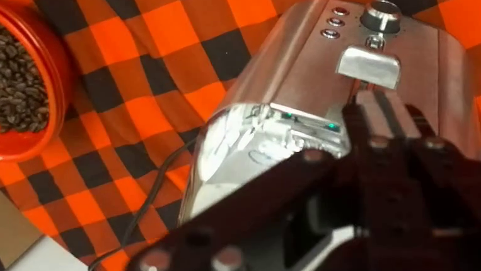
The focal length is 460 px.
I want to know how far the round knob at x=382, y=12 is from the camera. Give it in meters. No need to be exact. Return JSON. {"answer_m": 0.30}
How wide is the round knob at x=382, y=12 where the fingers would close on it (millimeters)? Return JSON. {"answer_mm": 25}
